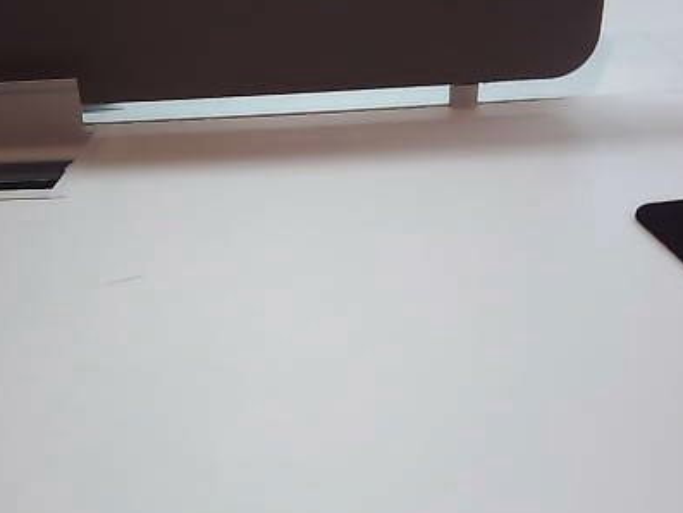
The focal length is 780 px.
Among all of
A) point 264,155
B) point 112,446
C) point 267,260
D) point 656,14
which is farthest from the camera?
point 656,14

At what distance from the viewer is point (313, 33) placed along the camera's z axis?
642mm

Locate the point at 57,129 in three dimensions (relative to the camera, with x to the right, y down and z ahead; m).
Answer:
(-0.238, -0.106, 0.644)

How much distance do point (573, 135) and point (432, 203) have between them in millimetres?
158

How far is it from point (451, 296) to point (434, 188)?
139 mm

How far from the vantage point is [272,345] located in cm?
39.1

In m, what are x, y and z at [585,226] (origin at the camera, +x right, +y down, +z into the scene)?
(0.147, -0.018, 0.490)

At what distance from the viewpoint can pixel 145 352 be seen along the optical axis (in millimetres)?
389

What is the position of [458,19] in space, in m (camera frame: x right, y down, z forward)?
(0.091, -0.187, 0.638)

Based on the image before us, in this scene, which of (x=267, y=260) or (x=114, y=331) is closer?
(x=114, y=331)

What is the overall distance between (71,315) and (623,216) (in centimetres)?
33.6

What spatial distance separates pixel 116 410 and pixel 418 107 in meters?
0.428

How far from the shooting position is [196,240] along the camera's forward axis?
1.619 feet

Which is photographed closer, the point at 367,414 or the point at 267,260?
the point at 367,414

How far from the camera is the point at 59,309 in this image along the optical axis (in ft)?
1.399

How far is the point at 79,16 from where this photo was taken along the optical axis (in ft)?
2.074

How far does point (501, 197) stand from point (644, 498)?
0.861 feet

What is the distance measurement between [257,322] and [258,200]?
152 millimetres

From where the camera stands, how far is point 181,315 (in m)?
0.417

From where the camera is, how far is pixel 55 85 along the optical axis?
2.062ft

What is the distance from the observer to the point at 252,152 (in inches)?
24.36

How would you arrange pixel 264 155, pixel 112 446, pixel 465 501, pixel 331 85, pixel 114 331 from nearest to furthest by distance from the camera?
1. pixel 465 501
2. pixel 112 446
3. pixel 114 331
4. pixel 264 155
5. pixel 331 85

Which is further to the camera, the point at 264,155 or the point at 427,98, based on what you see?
the point at 427,98
